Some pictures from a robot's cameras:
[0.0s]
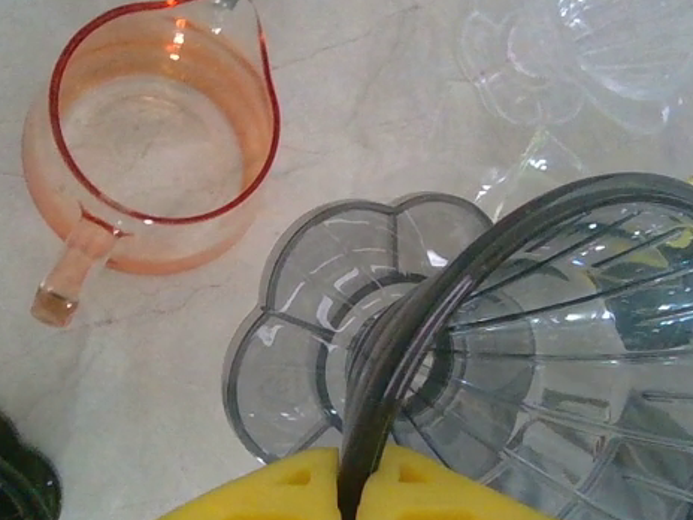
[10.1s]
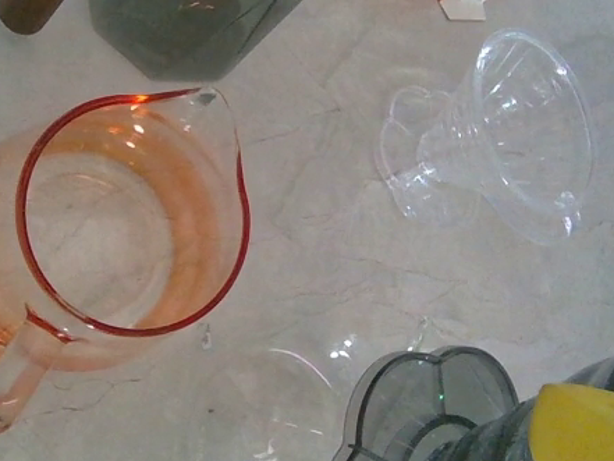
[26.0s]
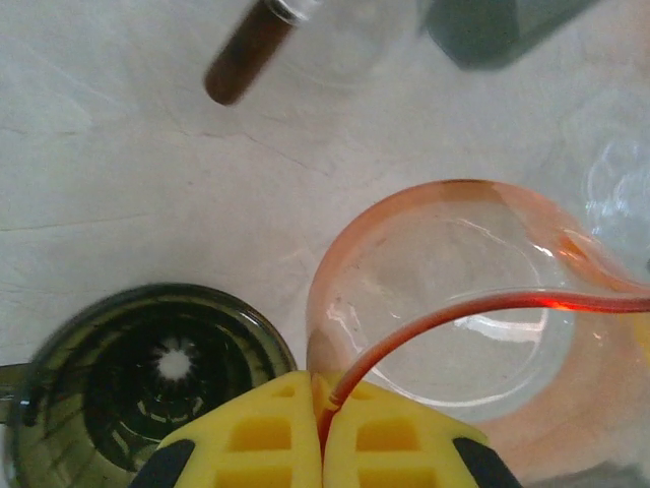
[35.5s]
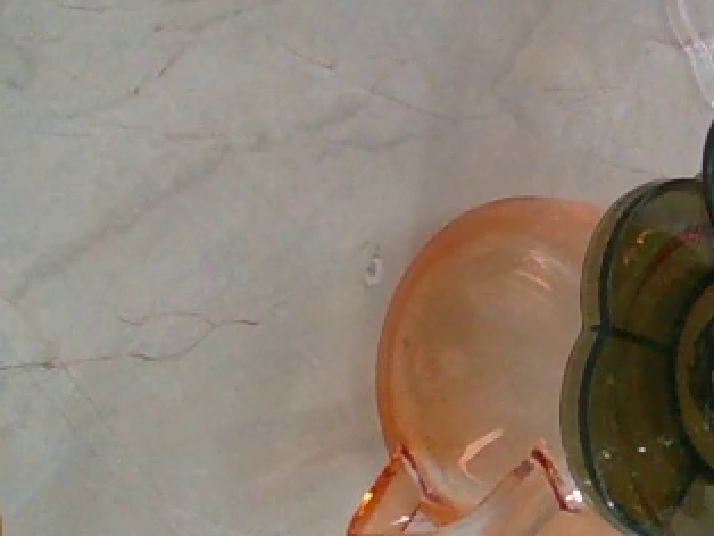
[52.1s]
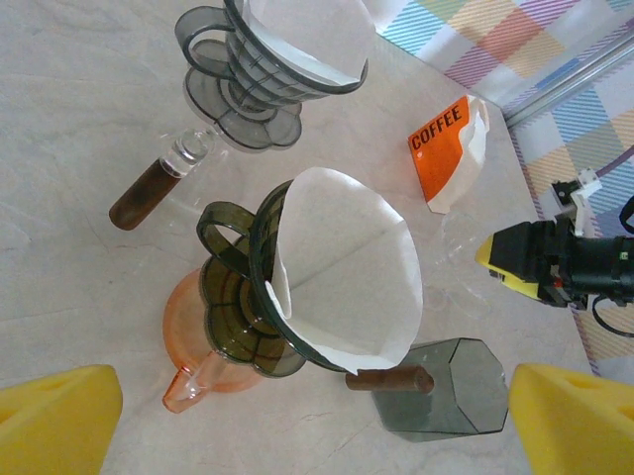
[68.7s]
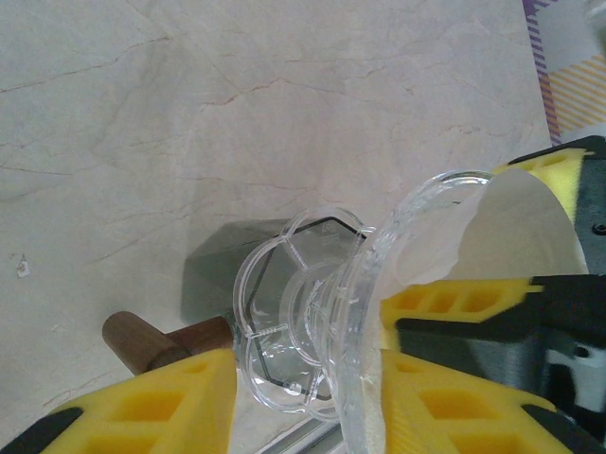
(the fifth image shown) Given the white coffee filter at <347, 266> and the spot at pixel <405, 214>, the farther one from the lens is the spot at pixel <405, 214>.
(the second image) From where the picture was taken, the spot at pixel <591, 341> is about 0.448 m away.
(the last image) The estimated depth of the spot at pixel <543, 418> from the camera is 0.059 m.
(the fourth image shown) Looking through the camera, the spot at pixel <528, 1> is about 0.288 m away.
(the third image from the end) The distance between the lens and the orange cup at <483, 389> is 0.268 m.
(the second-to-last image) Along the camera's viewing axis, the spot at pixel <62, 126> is 0.316 m out.
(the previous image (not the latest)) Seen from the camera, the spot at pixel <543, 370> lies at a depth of 0.083 m.
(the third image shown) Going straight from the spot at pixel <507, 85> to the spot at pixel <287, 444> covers 0.326 m.
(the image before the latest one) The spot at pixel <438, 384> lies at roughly 0.329 m from the camera.
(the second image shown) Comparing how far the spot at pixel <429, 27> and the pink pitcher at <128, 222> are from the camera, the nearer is the pink pitcher at <128, 222>.
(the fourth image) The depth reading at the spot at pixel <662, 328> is 0.181 m.
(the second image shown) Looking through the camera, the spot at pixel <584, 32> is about 0.531 m away.
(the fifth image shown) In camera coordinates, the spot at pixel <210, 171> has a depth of 0.380 m.
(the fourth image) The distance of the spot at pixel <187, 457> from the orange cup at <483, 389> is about 0.087 m.
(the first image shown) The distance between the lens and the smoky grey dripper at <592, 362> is 0.151 m.
